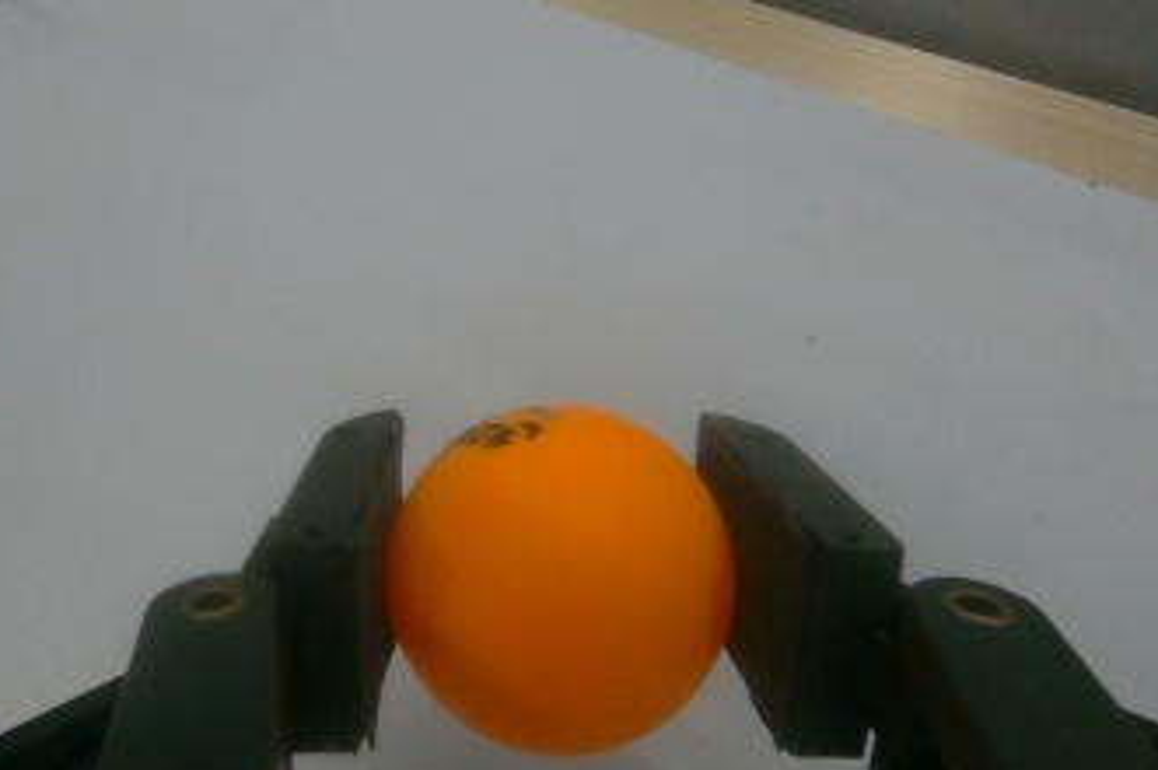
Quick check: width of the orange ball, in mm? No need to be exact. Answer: 34
